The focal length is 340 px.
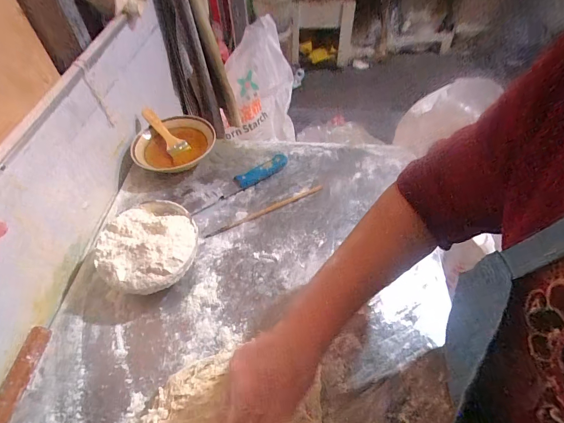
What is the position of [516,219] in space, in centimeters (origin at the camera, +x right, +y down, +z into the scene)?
(24.0, 0.8, 36.0)

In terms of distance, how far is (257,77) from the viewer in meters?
1.16

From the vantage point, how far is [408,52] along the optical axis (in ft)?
6.75

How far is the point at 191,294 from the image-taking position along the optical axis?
1.712 ft

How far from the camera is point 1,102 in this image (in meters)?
0.41

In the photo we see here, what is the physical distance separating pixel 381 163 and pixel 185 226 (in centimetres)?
39.4

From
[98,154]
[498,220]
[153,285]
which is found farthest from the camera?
[98,154]

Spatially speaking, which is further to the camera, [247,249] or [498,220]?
[247,249]

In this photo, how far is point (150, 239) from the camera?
0.48 metres

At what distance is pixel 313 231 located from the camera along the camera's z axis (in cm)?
58.8

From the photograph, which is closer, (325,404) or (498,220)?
(498,220)

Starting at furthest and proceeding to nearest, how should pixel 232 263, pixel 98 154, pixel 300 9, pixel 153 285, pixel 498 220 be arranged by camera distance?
pixel 300 9 > pixel 98 154 > pixel 232 263 > pixel 153 285 > pixel 498 220

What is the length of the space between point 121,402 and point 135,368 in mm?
42

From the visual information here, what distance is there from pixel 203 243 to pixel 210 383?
240mm

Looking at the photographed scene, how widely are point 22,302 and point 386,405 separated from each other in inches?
20.08

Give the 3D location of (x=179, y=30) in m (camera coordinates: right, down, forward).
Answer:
(-0.248, -0.433, 0.793)

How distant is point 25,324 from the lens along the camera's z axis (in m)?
0.46

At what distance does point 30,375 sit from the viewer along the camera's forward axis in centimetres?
43.8

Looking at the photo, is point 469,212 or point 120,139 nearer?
point 469,212

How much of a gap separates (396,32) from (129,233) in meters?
1.99

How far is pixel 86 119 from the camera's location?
23.01 inches

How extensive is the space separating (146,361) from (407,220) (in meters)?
0.39

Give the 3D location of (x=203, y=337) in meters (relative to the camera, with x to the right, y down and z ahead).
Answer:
(-0.115, 0.183, 0.485)
